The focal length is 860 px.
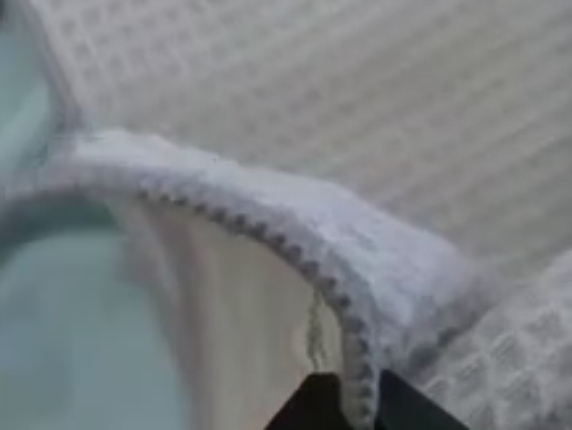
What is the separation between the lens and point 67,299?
236 millimetres

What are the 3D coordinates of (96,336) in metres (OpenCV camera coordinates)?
(-0.052, 0.034, 0.233)

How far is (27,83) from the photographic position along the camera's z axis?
26.1 centimetres

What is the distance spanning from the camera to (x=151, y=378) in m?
0.228

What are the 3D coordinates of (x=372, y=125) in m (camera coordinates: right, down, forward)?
(0.022, -0.022, 0.218)

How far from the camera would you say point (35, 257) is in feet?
0.784

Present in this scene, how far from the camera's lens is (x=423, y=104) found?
0.716 feet

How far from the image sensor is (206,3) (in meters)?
0.229

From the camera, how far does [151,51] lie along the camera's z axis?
0.740 ft

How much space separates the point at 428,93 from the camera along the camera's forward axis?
219mm

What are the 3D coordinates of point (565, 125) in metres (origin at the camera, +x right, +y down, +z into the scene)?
(0.069, -0.022, 0.214)

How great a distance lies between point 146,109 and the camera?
0.724ft
